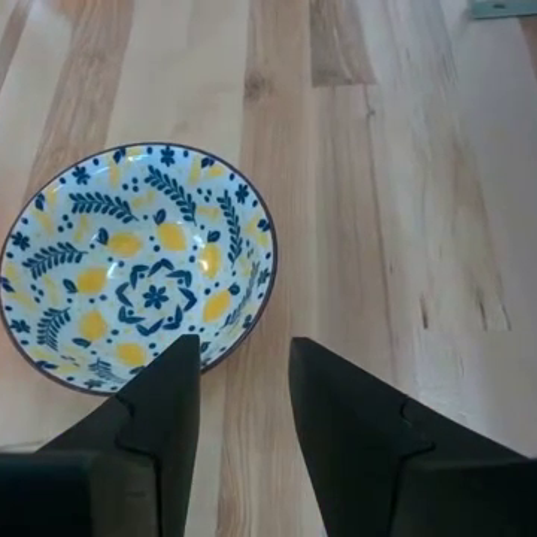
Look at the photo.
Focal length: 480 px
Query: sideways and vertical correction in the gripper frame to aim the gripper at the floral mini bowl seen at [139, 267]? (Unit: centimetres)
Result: It's 4.3 cm to the left and 3.1 cm down in the gripper's frame.
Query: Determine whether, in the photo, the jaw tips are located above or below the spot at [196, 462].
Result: The jaw tips appear above the spot at [196, 462] in the photo.
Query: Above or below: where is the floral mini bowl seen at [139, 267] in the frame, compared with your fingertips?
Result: In the frame, the floral mini bowl seen at [139, 267] is above the fingertips.
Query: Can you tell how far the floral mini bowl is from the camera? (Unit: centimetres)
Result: That's 25.4 cm.
